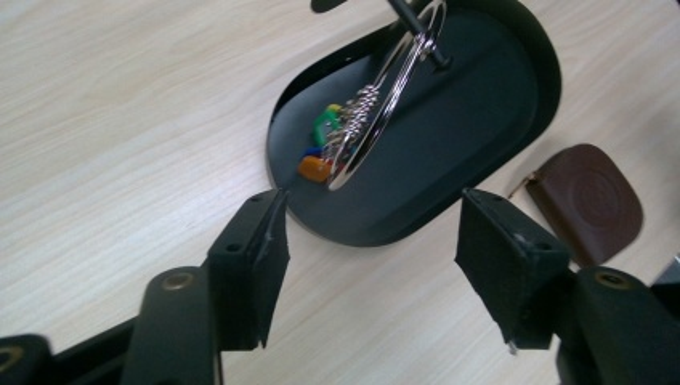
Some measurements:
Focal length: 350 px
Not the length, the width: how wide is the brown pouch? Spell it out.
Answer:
nine centimetres
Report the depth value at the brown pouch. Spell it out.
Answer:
thirty-two centimetres
